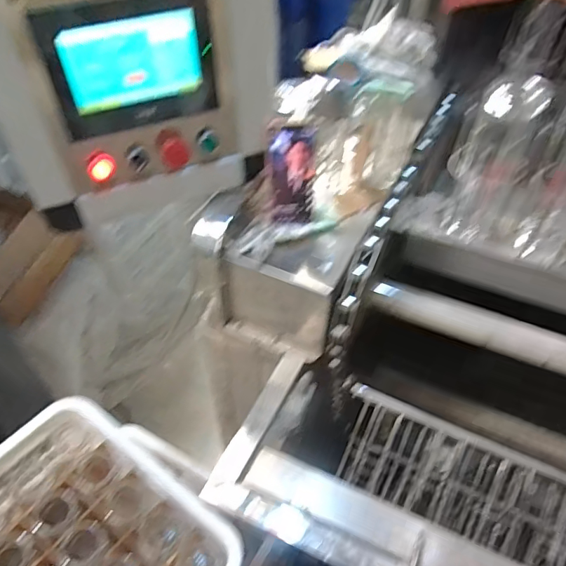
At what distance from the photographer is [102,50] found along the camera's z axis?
581mm

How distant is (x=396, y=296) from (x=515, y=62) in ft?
1.649

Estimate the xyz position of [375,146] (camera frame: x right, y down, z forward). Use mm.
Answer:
(171, -246, 922)

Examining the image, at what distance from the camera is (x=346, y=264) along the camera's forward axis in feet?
2.582

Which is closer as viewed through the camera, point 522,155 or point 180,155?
point 522,155

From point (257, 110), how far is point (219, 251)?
0.213 m

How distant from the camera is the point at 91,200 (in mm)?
687

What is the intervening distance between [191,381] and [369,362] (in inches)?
37.95

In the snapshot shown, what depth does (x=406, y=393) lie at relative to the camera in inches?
49.45

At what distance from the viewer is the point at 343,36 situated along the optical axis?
84.1 cm

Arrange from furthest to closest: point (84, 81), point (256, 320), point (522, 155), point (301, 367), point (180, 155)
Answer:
point (256, 320) > point (301, 367) > point (180, 155) > point (522, 155) > point (84, 81)

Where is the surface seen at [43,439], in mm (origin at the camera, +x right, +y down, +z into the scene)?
(-411, 270, 779)

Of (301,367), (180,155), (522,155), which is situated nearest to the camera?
(522,155)

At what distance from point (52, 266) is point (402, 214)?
1.186 m

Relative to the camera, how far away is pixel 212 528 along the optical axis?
26.15 inches

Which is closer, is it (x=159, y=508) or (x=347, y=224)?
(x=159, y=508)

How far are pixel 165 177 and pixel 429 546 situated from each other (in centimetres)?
64.1

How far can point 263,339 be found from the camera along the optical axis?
33.23 inches

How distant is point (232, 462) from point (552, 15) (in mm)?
940

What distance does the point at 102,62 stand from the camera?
0.588 m

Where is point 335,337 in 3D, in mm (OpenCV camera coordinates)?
(85, 92, 771)

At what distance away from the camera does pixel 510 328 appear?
30.47 inches
